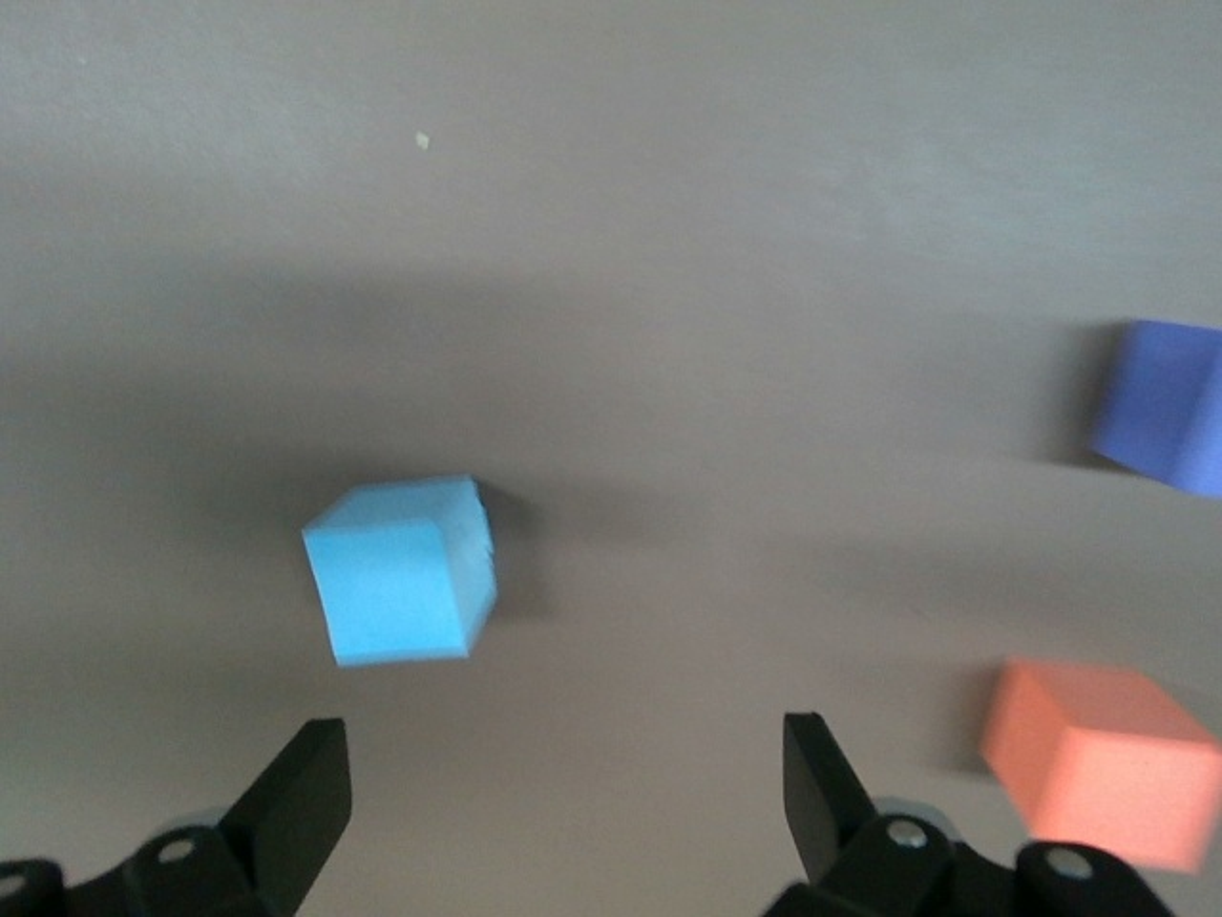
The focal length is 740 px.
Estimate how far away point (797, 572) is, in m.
0.353
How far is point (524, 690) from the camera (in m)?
0.383
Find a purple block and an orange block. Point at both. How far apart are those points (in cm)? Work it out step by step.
Purple block: pixel (1165, 404), depth ≈ 28.3 cm
Orange block: pixel (1104, 759), depth ≈ 30.4 cm
Gap across the image ≈ 14.6 cm
Depth gap = 30.4 - 28.3 = 2.1 cm
Straight-line distance = √(gap across the image² + depth gap²) = √(14.6² + 2.1²) = 14.8 cm
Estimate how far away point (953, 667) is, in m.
0.360
